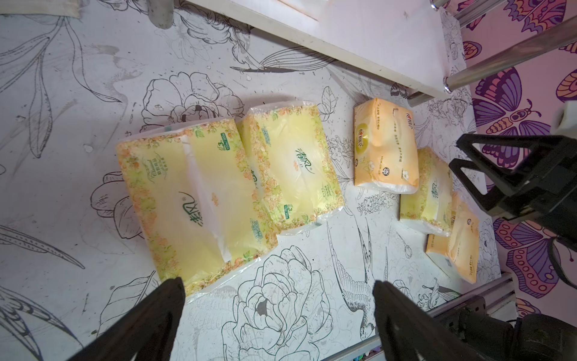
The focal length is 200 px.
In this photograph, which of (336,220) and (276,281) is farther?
(336,220)

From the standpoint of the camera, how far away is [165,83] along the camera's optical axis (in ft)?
0.668

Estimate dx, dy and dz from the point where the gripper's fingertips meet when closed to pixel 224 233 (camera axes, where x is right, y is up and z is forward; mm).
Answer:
(-45, 7, 70)

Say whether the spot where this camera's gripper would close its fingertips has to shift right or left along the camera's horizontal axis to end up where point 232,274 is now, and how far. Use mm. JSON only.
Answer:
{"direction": "left", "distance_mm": 38}

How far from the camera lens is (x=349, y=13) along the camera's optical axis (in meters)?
0.253

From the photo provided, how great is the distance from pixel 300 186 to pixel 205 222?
0.339 feet

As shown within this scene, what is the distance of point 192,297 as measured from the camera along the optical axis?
0.150 metres

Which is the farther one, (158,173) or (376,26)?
(376,26)

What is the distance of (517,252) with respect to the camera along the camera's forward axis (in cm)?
52.7

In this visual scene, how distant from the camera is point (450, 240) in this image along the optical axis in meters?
0.354

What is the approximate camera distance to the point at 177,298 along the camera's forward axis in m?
0.090

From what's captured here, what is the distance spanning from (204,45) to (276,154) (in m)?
0.143

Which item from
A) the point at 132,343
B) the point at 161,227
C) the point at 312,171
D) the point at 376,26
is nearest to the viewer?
the point at 132,343

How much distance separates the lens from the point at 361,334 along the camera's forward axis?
0.910ft

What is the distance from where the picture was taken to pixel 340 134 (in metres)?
0.311

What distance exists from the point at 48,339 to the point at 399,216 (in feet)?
1.418

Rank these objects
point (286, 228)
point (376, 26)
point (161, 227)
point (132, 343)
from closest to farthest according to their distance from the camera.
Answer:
point (132, 343) → point (161, 227) → point (286, 228) → point (376, 26)

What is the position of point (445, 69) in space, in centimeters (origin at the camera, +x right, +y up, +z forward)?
(30.4, 18.3, 36.8)

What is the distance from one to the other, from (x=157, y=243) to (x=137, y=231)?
1.90 inches

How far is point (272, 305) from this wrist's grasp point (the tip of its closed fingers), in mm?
154

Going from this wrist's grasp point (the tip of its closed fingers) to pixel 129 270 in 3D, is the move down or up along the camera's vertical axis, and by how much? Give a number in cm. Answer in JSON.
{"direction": "down", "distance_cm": 2.4}

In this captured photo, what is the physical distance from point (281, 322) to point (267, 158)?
0.171m

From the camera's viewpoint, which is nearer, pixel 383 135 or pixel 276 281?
pixel 276 281

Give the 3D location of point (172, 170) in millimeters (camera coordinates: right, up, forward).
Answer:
(-83, 5, 157)

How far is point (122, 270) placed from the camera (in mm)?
169

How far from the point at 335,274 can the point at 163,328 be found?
23.3 cm

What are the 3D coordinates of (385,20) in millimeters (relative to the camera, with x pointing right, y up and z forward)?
(152, 211, 290)
